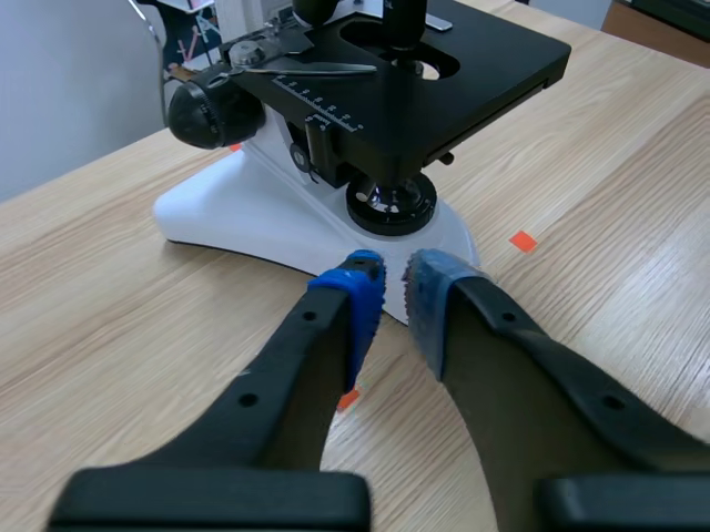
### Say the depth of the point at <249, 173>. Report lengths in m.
Roughly 0.359 m

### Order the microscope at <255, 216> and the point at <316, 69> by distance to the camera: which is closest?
The point at <316, 69>

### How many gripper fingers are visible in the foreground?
Two gripper fingers are visible.

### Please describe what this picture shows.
The picture shows a black and white microscope standing on a light wood-grain table with small orange-red marks, with the dark, blue-tipped fingers of a gripper in the foreground.

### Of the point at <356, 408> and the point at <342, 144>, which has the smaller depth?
The point at <342, 144>

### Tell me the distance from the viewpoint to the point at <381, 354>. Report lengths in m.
Roughly 0.330 m

